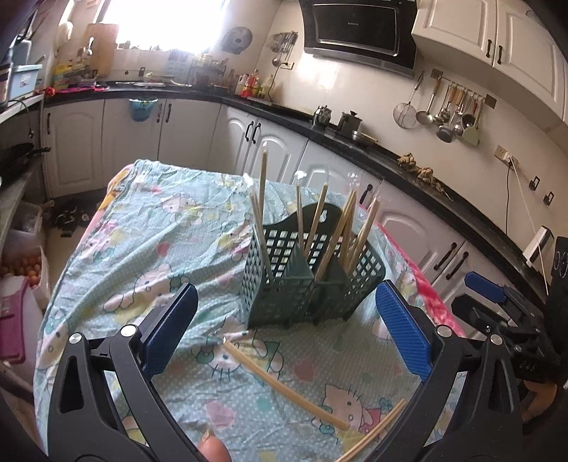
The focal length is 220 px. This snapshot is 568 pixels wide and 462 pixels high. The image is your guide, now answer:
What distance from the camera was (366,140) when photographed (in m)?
1.03

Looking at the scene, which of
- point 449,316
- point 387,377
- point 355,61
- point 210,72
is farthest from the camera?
point 210,72

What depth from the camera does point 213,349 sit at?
22.2cm

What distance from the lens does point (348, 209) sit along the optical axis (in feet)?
0.90

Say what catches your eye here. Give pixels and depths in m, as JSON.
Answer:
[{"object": "tablecloth", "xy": [142, 230], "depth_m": 0.335}, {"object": "basket", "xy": [309, 281], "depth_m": 0.235}]

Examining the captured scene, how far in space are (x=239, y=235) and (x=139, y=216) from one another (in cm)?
20.7

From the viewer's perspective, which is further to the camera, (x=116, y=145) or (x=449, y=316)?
(x=116, y=145)

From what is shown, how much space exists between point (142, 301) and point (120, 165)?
1.28m

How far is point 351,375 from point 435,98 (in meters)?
1.38

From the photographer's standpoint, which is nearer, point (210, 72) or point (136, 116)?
point (136, 116)

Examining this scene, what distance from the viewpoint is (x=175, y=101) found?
42.68 inches

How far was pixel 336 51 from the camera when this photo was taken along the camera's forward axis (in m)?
1.12

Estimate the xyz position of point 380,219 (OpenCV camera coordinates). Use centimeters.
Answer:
(37.0, -2.6, 78.0)

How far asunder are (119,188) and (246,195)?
32.7cm

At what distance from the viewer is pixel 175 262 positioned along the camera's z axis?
311 millimetres

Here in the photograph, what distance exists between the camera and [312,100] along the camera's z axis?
1454 mm

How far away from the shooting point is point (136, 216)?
14.02 inches

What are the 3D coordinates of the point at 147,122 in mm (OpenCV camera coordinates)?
(-834, -635, 1037)
